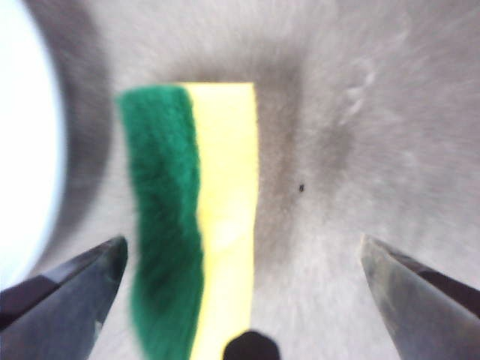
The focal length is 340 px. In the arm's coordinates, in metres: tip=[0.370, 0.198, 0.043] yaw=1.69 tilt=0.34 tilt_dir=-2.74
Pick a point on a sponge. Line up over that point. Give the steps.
Sponge: pixel (196, 248)
Spot straight below the gripper: (247, 238)
Offset right in the picture ≈ -0.023 m
Offset up in the picture ≈ -0.004 m
Picture right, in the arm's axes = (cos(yaw), sin(yaw)) = (cos(1.69), sin(1.69)) = (-0.119, 0.993)
Picture up, in the arm's axes = (-sin(yaw), cos(yaw)) = (-0.993, -0.119)
Move = offset right × picture right + offset up × picture up = -0.023 × (-0.119, 0.993) + (-0.004) × (-0.993, -0.119) = (0.007, -0.022) m
Goal = tip + move = (0.370, 0.198) + (0.007, -0.022) = (0.377, 0.176) m
Distance to move = √(0.007² + (-0.022)²) = 0.023 m
Lined up already (within 0.02 m)? 0.023 ≥ 0.02, so no
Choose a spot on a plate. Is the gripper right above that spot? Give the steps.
Plate: pixel (19, 150)
Spot straight below the gripper: (247, 238)
Offset right in the picture ≈ -0.115 m
Offset up in the picture ≈ 0.038 m
Picture right, in the arm's axes = (cos(yaw), sin(yaw)) = (cos(1.69), sin(1.69)) = (-0.119, 0.993)
Picture up, in the arm's axes = (-sin(yaw), cos(yaw)) = (-0.993, -0.119)
Move = offset right × picture right + offset up × picture up = -0.115 × (-0.119, 0.993) + 0.038 × (-0.993, -0.119) = (-0.024, -0.119) m
Goal = tip + move = (0.370, 0.198) + (-0.024, -0.119) = (0.346, 0.079) m
Distance to move = √((-0.024)² + (-0.119)²) = 0.121 m
Lined up (within 0.02 m)? 0.121 ≥ 0.02, so no
